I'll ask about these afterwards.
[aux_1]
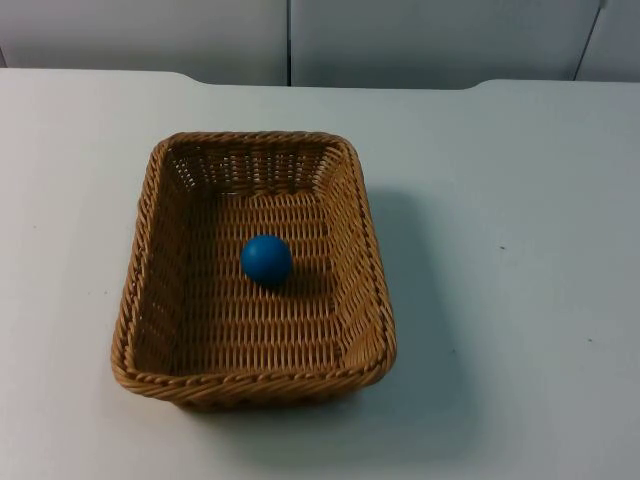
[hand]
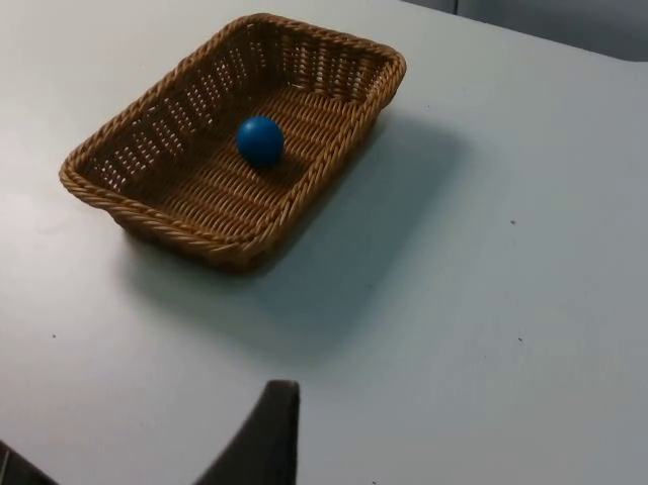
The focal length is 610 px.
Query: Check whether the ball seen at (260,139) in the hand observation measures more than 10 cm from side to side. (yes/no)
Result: No.
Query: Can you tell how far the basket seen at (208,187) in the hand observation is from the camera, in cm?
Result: Estimated at 56.1 cm.
